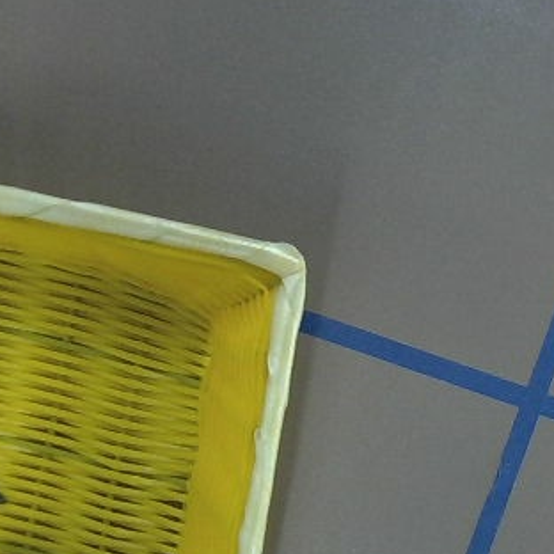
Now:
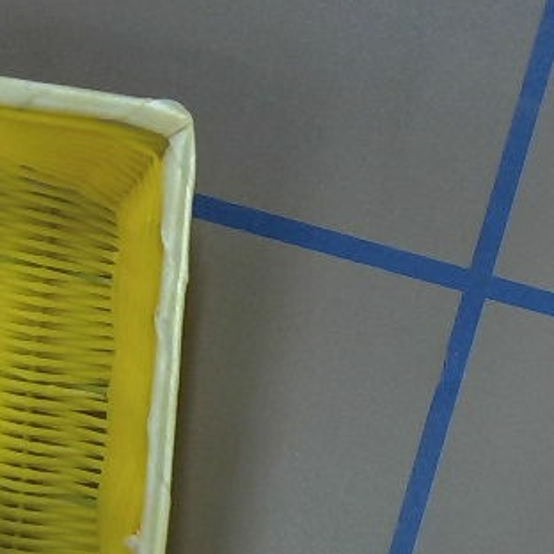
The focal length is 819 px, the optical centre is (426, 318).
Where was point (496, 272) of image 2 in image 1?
[551, 392]
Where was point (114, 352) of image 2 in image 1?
[198, 449]
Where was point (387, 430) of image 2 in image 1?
[440, 532]
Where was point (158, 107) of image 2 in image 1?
[276, 251]
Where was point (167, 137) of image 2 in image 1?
[281, 277]
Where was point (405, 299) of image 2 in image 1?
[465, 411]
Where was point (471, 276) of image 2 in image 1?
[528, 393]
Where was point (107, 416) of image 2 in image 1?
[184, 507]
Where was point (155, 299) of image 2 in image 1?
[255, 420]
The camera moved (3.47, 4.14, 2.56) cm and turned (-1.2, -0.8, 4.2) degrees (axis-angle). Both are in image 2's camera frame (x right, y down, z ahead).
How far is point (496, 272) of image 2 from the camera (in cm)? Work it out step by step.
Match in image 1: (551, 392)
Lens distortion: small
With the camera's turn undone = (551, 392) rotated by (1.2, 0.8, -4.2) degrees = (567, 365)
Disparity in y = 365 - 272 = 93 px
Pixels from centre = 365 - 318 = 47 px
Depth = (focal length · move down - pixels from centre · move ahead) / disparity = (819 · 4.14 - 47 · 2.56) / 93 = (3390.66 - 120.32) / 93 = 3270.34 / 93 = 35.2 cm
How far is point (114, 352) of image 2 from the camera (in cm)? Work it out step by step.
Match in image 1: (198, 449)
Lens distortion: small
With the camera's turn undone = (198, 449) rotated by (1.2, 0.8, -4.2) degrees = (220, 447)
Disparity in x = 220 - 114 = 106 px
Pixels from centre = 220 - 426 = -206 px
Depth = (focal length · move right - pixels from centre · move ahead) / disparity = (819 · 3.47 - (-206) · 2.56) / 106 = (2841.93 - (-527.36)) / 106 = 3369.29 / 106 = 31.8 cm
